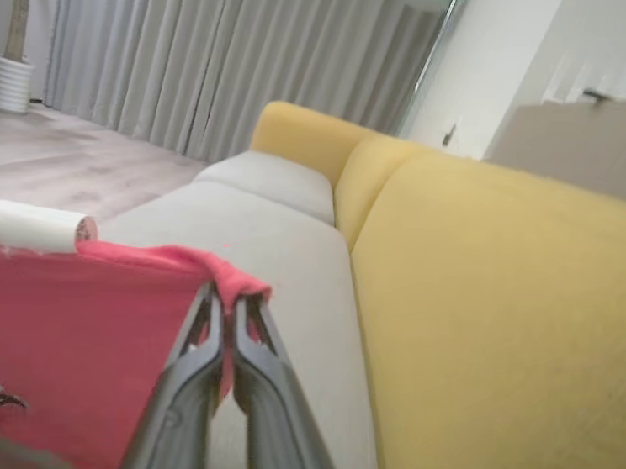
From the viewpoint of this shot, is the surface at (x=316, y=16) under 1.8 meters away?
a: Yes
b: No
b: No

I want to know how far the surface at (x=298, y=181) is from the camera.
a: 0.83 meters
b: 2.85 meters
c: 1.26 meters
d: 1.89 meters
d: 1.89 meters

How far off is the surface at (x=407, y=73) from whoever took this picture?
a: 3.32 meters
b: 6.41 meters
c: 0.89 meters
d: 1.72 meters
a: 3.32 meters

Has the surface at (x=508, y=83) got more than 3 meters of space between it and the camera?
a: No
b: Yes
a: No

